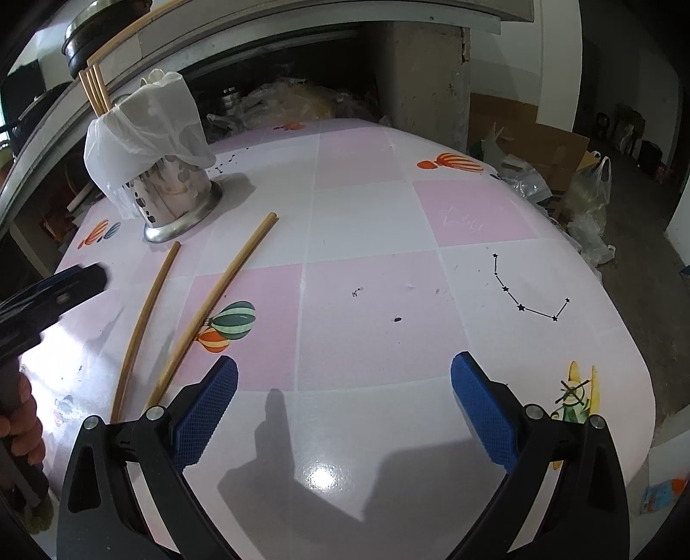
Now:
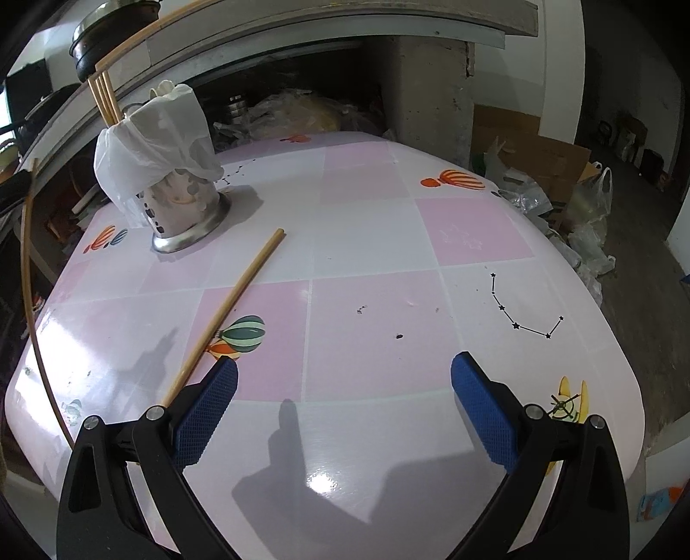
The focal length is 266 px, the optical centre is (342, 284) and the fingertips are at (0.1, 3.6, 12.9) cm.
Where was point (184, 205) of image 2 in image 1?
[177, 195]
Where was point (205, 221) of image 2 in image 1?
[197, 209]
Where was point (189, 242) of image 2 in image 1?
[180, 231]
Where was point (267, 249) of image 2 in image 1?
[259, 233]
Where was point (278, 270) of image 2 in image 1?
[270, 255]
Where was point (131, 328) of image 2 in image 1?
[122, 320]
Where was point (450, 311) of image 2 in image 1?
[451, 292]
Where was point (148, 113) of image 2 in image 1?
[137, 100]
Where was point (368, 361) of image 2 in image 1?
[364, 345]
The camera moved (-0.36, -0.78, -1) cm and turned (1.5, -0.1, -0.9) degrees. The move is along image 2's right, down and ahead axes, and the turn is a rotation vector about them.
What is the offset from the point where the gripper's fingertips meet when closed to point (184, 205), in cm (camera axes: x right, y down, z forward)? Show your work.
Same point in image 1: (177, 195)
Lens distortion: too large to triangulate
Depth ≈ 24.4 cm
Right of the camera ≈ -17.2 cm
Down from the camera ≈ -8.7 cm
From the fingertips = (right, down, depth) - fingertips = (-17.2, -8.7, 24.4) - (0.1, 3.6, 12.9) = (-17.3, -12.3, 11.5) cm
Between the fingers? no
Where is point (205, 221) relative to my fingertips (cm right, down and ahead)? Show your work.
Same point in image 1: (197, 209)
Lens distortion: too large to triangulate
Depth ≈ 27.2 cm
Right of the camera ≈ -15.7 cm
Down from the camera ≈ -7.3 cm
From the fingertips = (right, down, depth) - fingertips = (-15.7, -7.3, 27.2) - (0.1, 3.6, 12.9) = (-15.8, -10.9, 14.3) cm
Between the fingers? no
